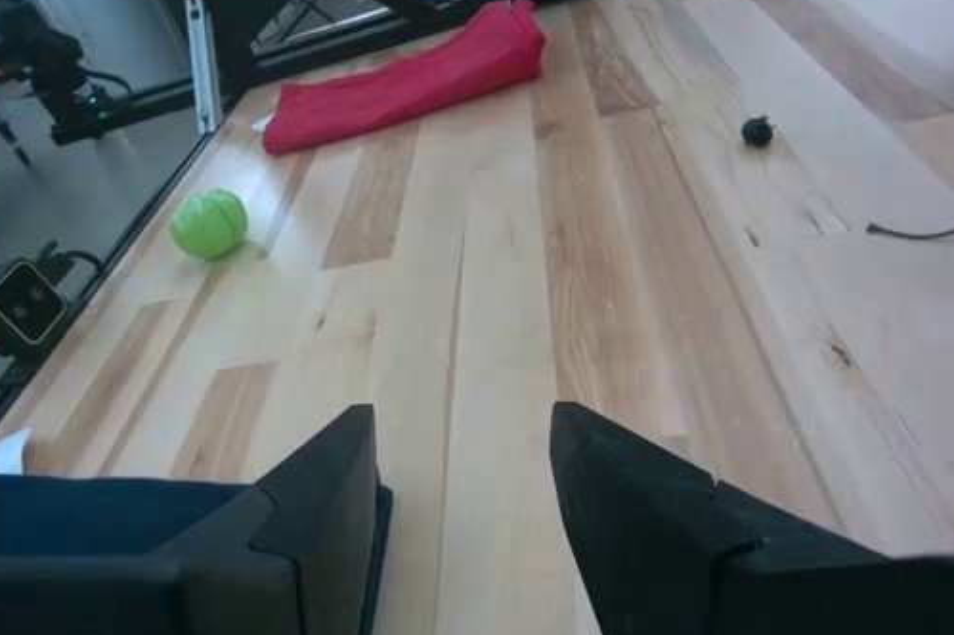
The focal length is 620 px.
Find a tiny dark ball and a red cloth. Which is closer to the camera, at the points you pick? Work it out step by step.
Tiny dark ball: pixel (758, 131), depth ≈ 32.8 cm
Red cloth: pixel (329, 111), depth ≈ 53.8 cm
Compare the depths: 32.8 < 53.8
Closer: tiny dark ball
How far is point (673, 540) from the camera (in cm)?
6.5
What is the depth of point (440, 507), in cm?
22.5
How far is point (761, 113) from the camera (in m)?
0.354
